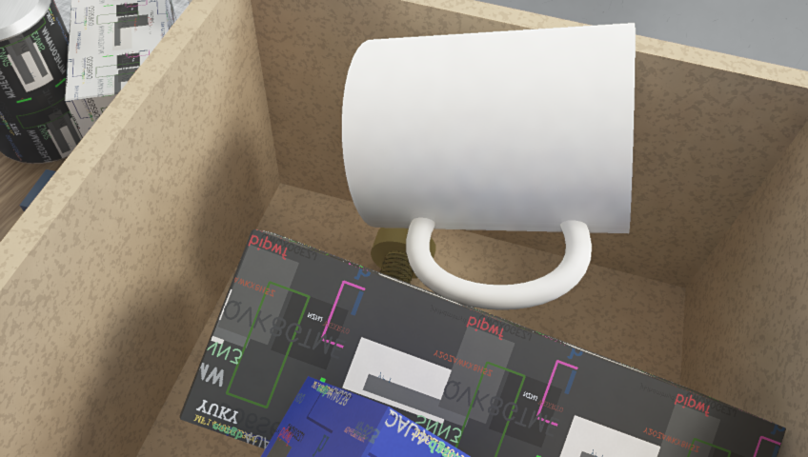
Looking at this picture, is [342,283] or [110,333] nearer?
[342,283]

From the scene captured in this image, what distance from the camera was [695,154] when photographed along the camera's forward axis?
34.9 centimetres

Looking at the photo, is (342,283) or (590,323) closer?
(342,283)

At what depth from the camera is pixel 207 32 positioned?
317 millimetres

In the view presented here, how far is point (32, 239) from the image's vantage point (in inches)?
9.36

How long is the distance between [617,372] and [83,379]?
218 millimetres

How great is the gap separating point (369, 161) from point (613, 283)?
224mm

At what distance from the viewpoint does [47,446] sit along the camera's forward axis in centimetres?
27.5

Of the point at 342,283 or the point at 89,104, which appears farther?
the point at 89,104

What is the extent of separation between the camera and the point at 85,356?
28.6 centimetres

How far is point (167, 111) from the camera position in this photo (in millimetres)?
300

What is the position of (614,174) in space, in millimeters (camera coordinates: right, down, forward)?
(78, -20, 252)

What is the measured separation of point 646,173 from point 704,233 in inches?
2.28

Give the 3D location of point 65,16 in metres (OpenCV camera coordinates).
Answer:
(-0.803, -0.502, 1.619)

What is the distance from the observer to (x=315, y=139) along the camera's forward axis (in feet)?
1.394

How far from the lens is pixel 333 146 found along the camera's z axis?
42.5 centimetres

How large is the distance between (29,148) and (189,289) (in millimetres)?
184

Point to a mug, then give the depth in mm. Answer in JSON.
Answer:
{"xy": [494, 144], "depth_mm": 261}
